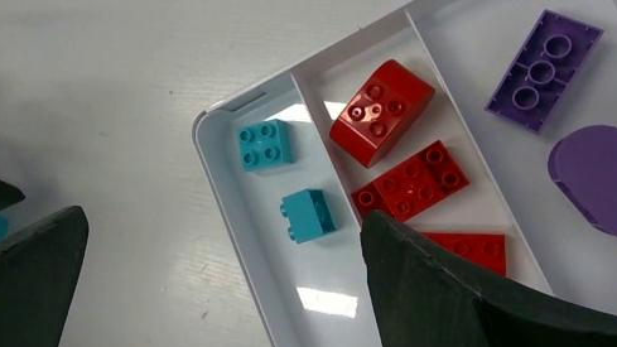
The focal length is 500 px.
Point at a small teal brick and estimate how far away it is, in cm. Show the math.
Pixel: (307, 211)
Edge pixels: (298, 191), (314, 239)
Apparent size = √((314 − 298)² + (239 − 191)²) = 51 px
Real size ≈ 3.2 cm
Depth = focal length × real size / apparent size = 500 × 3.2 / 51 = 31.4 cm
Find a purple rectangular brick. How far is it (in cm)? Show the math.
Pixel: (559, 44)
Edge pixels: (512, 121), (574, 21)
Apparent size = √((574 − 512)² + (121 − 21)²) = 118 px
Real size ≈ 6.2 cm
Depth = focal length × real size / apparent size = 500 × 6.2 / 118 = 26.3 cm
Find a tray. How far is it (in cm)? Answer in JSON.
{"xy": [461, 32], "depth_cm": 31.0}
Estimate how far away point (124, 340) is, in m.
0.41
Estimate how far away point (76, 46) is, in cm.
45.2
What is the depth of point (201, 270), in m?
0.38
